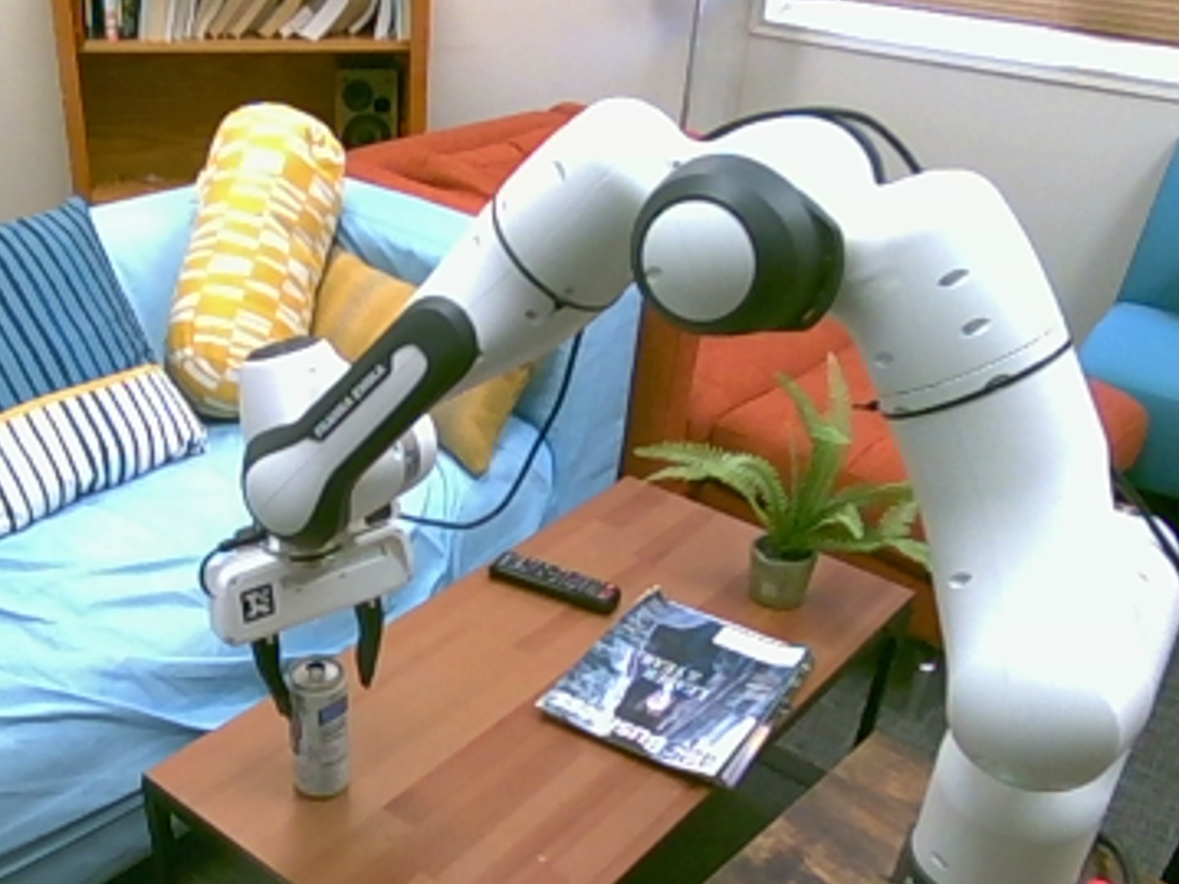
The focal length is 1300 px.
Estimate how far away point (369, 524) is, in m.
1.172
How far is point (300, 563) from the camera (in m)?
1.161
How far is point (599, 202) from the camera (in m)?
0.818
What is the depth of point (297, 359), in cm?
107.0
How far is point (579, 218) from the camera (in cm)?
82.8
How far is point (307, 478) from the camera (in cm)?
97.6
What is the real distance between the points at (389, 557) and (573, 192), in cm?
46.2
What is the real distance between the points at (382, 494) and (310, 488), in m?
0.081
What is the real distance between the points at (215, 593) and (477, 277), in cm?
40.2
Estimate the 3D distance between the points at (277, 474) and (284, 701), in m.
0.303
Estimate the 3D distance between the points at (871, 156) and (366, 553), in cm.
56.3
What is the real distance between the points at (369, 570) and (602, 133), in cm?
50.0
